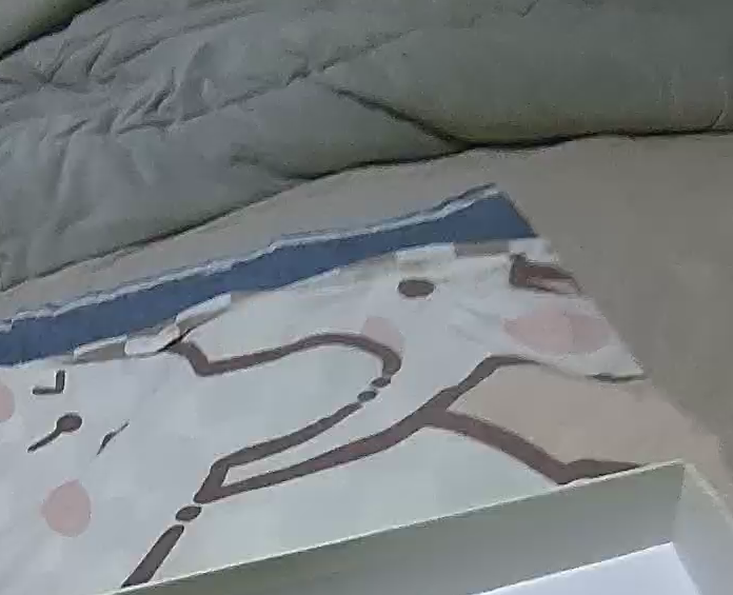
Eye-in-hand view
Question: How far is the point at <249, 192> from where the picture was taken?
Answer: approximately 0.726 m

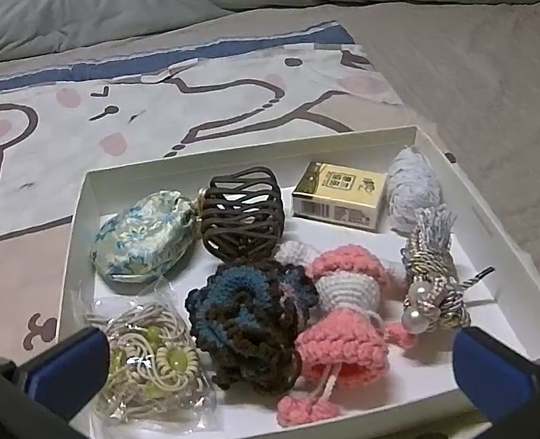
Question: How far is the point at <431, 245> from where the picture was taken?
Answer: approximately 0.378 m

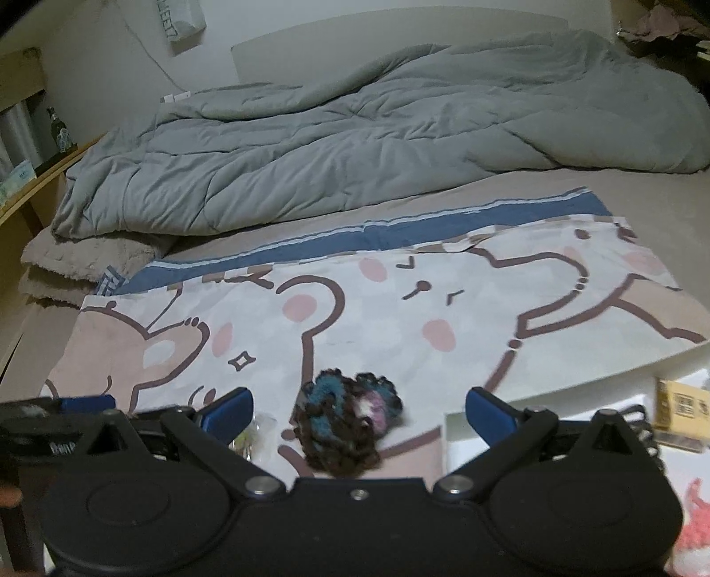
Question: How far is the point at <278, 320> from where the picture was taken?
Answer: approximately 0.389 m

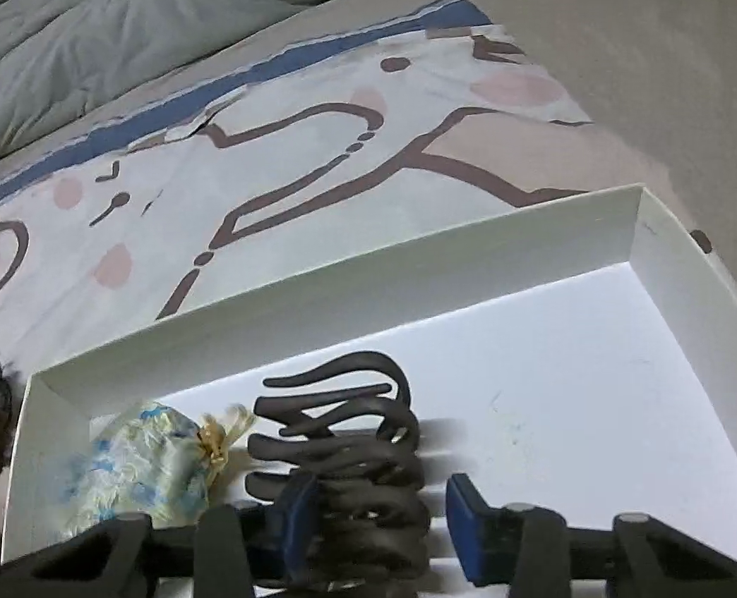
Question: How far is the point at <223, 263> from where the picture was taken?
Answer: approximately 0.306 m

